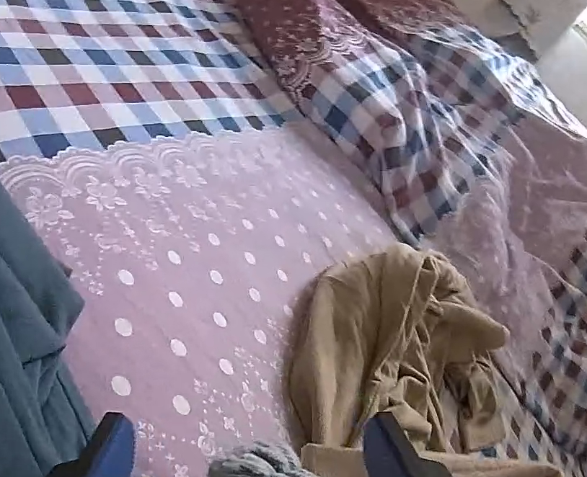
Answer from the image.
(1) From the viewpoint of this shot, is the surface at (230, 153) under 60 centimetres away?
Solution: yes
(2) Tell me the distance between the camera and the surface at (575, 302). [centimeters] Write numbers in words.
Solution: sixty centimetres
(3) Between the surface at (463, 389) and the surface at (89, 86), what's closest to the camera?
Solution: the surface at (89, 86)
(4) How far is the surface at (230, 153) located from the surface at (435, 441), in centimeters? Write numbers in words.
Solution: twenty-nine centimetres
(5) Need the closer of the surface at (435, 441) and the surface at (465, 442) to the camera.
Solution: the surface at (435, 441)
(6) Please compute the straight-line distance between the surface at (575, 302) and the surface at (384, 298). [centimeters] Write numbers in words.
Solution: forty-nine centimetres
